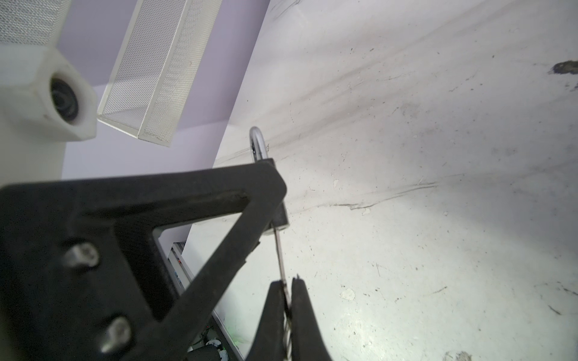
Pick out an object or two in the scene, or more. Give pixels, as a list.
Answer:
- thin metal key (280, 255)

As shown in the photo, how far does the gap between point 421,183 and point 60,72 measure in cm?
28.3

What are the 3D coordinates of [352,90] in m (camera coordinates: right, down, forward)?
(0.100, -0.117, 0.301)

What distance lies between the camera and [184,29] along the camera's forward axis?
31.8 centimetres

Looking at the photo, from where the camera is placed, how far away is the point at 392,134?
0.821ft

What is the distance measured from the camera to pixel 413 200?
21.9 cm

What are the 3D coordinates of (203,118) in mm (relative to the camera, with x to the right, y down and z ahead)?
(-211, -135, 522)

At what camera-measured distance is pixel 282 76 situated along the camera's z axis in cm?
41.9

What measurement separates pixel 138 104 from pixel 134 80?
0.042 meters

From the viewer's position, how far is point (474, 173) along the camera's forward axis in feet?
0.631

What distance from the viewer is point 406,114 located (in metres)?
0.244

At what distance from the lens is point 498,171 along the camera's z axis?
0.182 metres

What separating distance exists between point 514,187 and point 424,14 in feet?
0.721

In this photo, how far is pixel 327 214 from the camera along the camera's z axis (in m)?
0.281

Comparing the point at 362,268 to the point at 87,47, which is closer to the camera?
the point at 362,268

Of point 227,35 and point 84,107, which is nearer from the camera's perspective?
point 84,107

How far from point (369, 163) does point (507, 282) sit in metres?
0.153

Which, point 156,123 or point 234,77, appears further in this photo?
point 234,77
